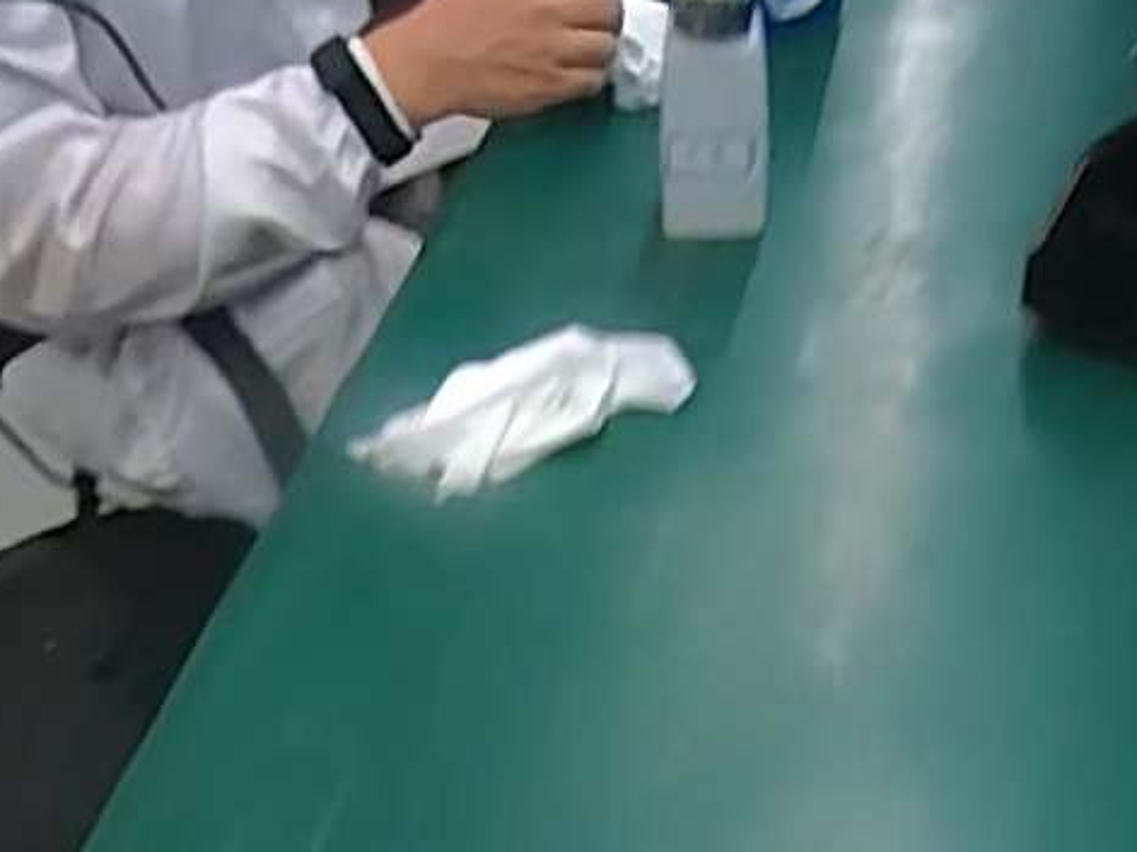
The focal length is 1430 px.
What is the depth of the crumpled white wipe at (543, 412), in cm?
66.2
